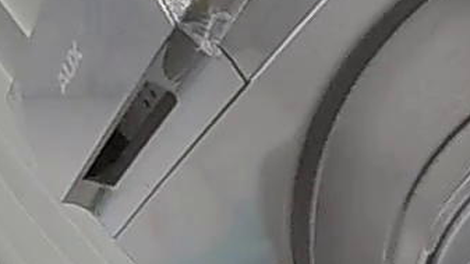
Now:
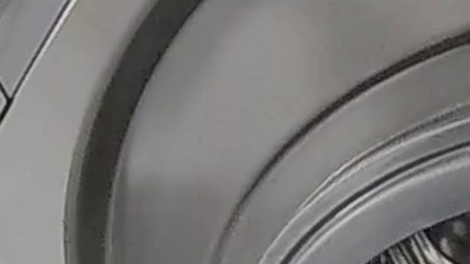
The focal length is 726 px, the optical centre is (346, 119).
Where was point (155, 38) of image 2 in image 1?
[379, 37]
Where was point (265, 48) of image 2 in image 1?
[465, 45]
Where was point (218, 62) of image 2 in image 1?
[426, 54]
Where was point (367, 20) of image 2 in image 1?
out of view
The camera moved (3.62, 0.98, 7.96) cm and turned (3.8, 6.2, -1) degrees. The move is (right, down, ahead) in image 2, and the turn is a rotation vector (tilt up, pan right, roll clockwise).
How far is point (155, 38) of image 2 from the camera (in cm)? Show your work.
Same point in image 1: (379, 37)
Lens distortion: small
Without the rotation = (379, 37) rotated by (-3.8, -6.2, 1) degrees = (301, 85)
Disparity in x = 301 − 155 = 146 px
Pixels from centre = 301 − 346 = -45 px
Depth = (focal length × move right − pixels from centre × move ahead) ÷ disparity = (726 × 3.62 − (-45) × 7.96) ÷ 146 = (2628.12 − (-358.2)) ÷ 146 = 2986.32 ÷ 146 = 20.5 cm
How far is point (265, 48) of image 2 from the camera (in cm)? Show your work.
Same point in image 1: (465, 45)
Lens distortion: small
Without the rotation = (465, 45) rotated by (-3.8, -6.2, 1) degrees = (386, 95)
Disparity in x = 386 − 265 = 121 px
Pixels from centre = 386 − 346 = 40 px
Depth = (focal length × move right − pixels from centre × move ahead) ÷ disparity = (726 × 3.62 − 40 × 7.96) ÷ 121 = (2628.12 − 318.4) ÷ 121 = 2309.72 ÷ 121 = 19.1 cm
